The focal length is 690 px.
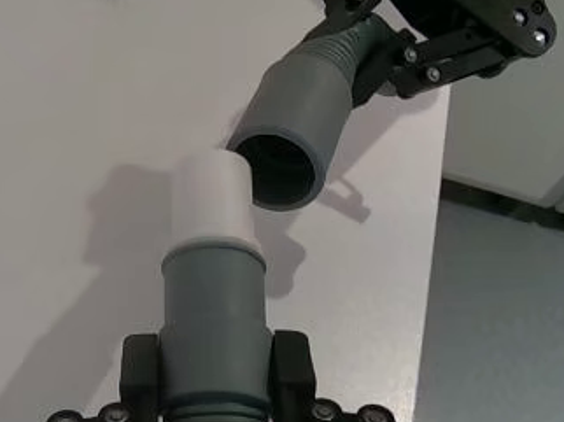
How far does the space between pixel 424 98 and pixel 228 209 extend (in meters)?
0.27

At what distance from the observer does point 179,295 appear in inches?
6.45

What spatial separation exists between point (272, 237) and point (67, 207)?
3.92 inches

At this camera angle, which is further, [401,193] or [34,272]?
[401,193]

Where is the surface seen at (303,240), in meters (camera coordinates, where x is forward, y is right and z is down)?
(0.342, 0.010, 0.015)

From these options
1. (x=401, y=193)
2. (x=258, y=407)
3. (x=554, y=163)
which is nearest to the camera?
(x=258, y=407)

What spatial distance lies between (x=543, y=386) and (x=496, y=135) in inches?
18.80

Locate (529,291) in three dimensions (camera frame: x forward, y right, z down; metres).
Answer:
(1.467, 0.500, 0.168)

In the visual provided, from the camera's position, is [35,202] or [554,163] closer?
[35,202]

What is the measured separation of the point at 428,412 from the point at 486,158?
1.726 feet

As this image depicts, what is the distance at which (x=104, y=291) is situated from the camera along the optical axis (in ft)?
0.97

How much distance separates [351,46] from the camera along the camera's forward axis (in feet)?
0.73

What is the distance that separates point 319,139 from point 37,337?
0.15m

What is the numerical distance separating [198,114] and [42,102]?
0.08 meters

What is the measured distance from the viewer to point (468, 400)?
1243 mm

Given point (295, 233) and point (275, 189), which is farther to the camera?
point (295, 233)

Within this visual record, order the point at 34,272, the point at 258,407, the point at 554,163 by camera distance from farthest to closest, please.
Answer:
the point at 554,163, the point at 34,272, the point at 258,407

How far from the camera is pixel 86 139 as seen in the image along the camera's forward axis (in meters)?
0.35

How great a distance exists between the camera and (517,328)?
1.39 metres

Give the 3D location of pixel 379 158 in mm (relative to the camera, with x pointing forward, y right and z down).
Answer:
(384, 51, -27)

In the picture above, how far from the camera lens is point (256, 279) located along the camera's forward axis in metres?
0.17

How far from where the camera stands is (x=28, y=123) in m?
0.34

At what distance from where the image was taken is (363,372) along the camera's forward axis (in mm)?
309
